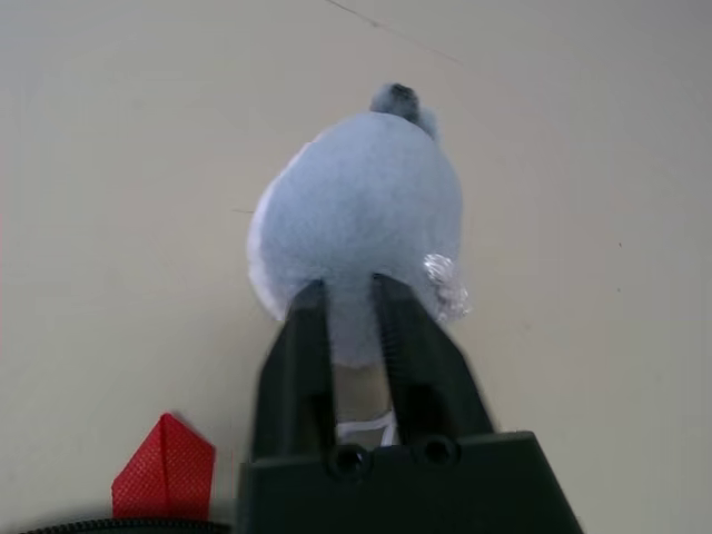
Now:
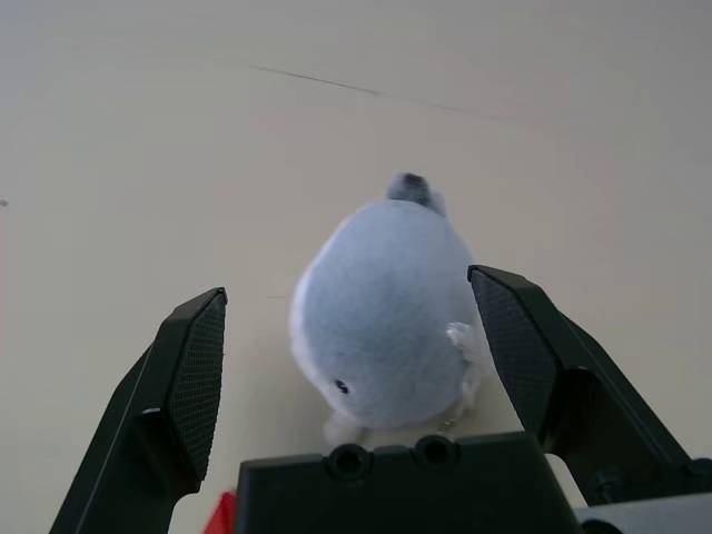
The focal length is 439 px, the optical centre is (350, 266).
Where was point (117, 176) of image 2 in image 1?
[66, 31]
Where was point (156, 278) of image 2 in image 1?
[105, 161]
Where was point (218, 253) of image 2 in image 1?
[185, 146]
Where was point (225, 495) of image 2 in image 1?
[165, 416]
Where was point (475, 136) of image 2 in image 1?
[479, 80]
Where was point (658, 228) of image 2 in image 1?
[636, 209]
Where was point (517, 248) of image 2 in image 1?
[506, 203]
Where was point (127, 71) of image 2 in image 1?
out of view
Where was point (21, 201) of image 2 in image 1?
out of view
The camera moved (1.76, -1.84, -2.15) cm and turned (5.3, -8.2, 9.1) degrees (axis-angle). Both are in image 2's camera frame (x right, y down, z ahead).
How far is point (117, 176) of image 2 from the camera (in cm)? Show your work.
Same point in image 1: (66, 31)
Lens distortion: small
With the camera's turn undone = (66, 31) rotated by (-5.3, 8.2, -9.1) degrees = (131, 134)
Shift in y = 134 - 176 = -42 px
Pixels from centre = 134 - 266 = -132 px
Depth = (focal length * move down - pixels from centre * move ahead) / shift = (439 * (-1.84) - (-132) * (-2.15)) / (-42) = (-807.76 - 283.8) / (-42) = -1091.56 / (-42) = 26.0 cm
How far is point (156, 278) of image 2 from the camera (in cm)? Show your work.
Same point in image 1: (105, 161)
Lens distortion: small
With the camera's turn undone = (105, 161) rotated by (-5.3, 8.2, -9.1) degrees = (175, 240)
Shift in y = 240 - 278 = -38 px
Pixels from centre = 240 - 266 = -26 px
Depth = (focal length * move down - pixels from centre * move ahead) / shift = (439 * (-1.84) - (-26) * (-2.15)) / (-38) = (-807.76 - 55.9) / (-38) = -863.66 / (-38) = 22.7 cm
